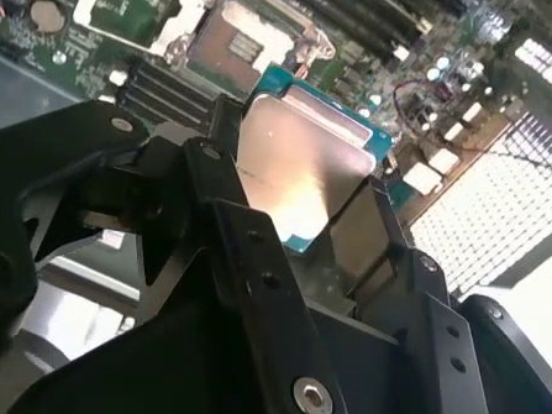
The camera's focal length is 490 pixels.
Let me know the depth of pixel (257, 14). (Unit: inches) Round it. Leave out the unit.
12
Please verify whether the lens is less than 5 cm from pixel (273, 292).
nope
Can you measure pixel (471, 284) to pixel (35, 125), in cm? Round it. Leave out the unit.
24
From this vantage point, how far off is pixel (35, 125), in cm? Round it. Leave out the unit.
9
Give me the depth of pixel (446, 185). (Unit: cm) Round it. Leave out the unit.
33
